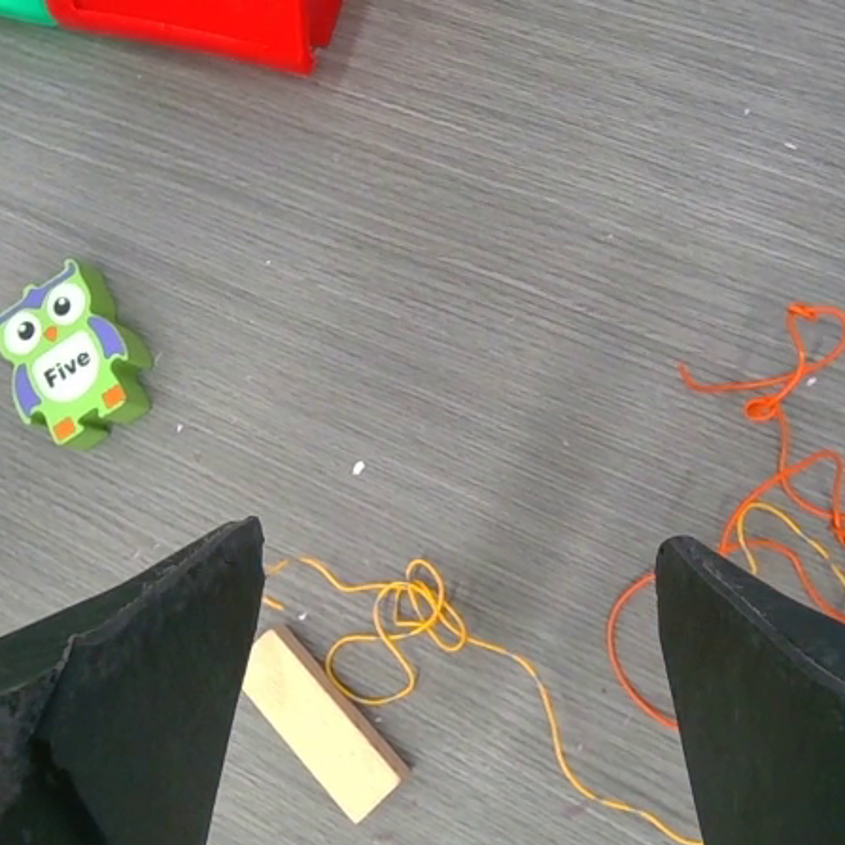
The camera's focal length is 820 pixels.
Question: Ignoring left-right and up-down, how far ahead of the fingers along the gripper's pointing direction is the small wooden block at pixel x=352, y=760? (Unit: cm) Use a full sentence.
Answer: The small wooden block at pixel x=352, y=760 lies ahead of the gripper tips, along the gripper axis, by 2.1 cm.

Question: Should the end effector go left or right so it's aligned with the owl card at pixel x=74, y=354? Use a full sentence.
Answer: In the photo, the owl card at pixel x=74, y=354 is found to the left of the gripper.

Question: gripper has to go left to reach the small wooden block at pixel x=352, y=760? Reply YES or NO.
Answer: YES

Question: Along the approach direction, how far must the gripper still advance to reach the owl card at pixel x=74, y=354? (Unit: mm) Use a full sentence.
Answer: The axial distance from the jaws to the owl card at pixel x=74, y=354 is 162 mm.

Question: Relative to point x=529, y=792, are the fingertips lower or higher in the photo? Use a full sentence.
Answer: The fingertips are higher in the photo.

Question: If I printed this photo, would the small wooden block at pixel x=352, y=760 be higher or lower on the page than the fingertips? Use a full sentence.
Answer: The small wooden block at pixel x=352, y=760 is lower in the photo.

